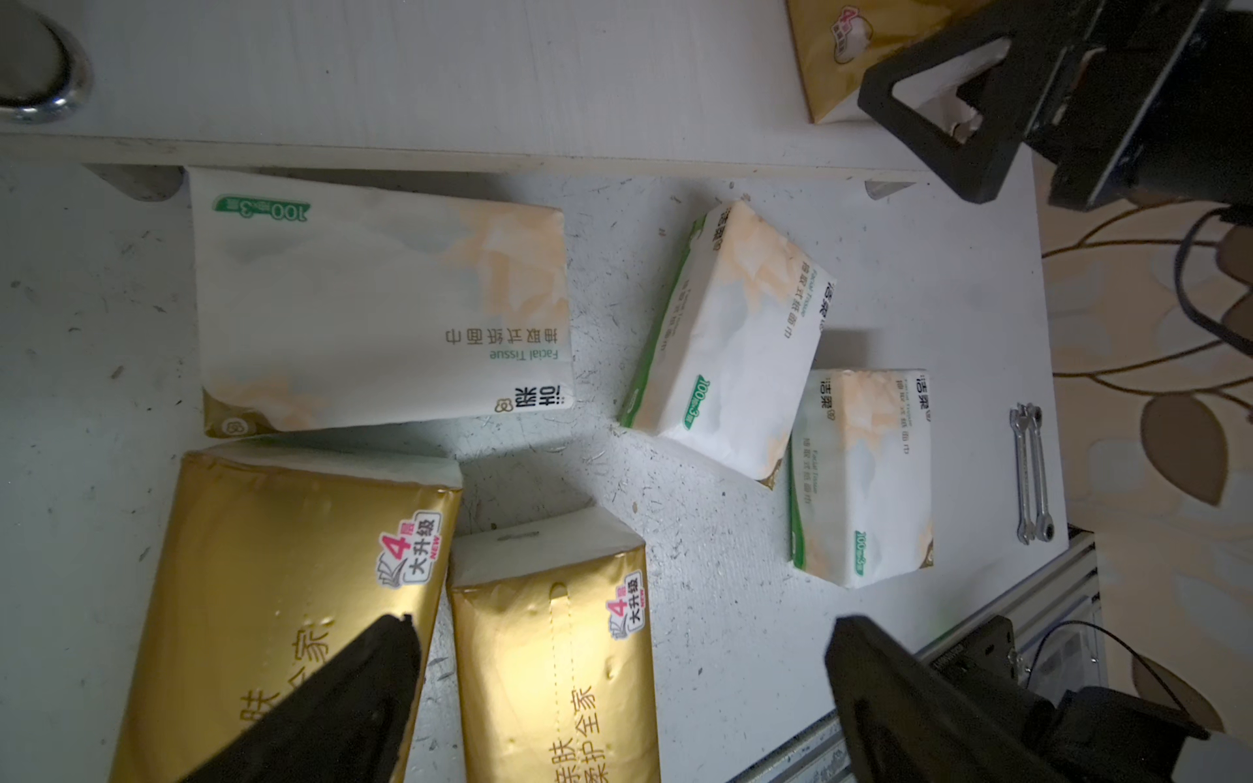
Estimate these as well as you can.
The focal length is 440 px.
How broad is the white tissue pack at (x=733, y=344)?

9.2 centimetres.

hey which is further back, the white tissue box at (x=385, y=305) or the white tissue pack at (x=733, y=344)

The white tissue pack.

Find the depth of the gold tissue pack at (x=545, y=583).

17.8 centimetres.

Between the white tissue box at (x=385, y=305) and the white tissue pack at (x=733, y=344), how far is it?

16.5 centimetres.

